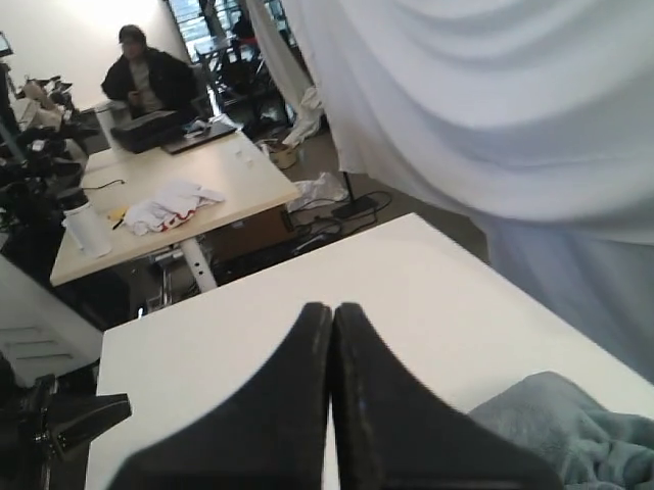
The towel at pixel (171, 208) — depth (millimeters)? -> 1435 mm from the camera.
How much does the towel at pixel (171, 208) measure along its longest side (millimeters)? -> Probably 255 mm.
